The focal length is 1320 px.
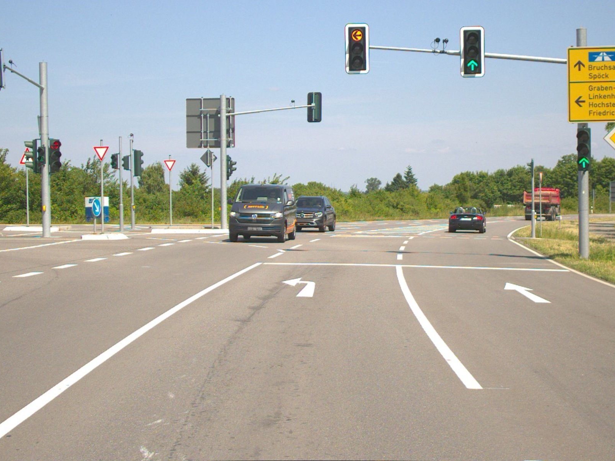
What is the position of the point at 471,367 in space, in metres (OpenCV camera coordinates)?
(1.51, 1.25, 12.17)

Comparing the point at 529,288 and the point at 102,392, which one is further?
the point at 529,288

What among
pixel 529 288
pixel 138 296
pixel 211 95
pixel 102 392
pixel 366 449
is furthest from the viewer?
pixel 211 95

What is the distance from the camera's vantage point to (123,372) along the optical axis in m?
11.6

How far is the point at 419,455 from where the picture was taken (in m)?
7.91

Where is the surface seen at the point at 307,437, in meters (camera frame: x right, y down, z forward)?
(0.00, 1.32, 8.45)

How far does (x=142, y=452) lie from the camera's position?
7965 mm

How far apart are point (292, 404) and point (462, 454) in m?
2.07

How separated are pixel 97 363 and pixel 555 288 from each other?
13.2 metres

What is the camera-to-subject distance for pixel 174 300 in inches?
767

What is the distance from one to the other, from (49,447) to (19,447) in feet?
0.60

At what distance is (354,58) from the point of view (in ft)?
117

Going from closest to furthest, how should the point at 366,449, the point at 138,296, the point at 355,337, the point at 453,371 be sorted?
the point at 366,449 < the point at 453,371 < the point at 355,337 < the point at 138,296

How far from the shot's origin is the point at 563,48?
34993 millimetres

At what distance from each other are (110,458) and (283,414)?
192 centimetres

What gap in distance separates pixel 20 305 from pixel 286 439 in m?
10.6

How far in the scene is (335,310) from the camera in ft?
58.7

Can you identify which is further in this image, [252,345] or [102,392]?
[252,345]

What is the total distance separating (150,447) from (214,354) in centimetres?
485

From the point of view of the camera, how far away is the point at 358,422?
9098 millimetres

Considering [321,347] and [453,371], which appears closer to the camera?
[453,371]

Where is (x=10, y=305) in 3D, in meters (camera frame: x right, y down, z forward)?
(-4.11, 1.04, 18.24)

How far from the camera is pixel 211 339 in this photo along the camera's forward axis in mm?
14236
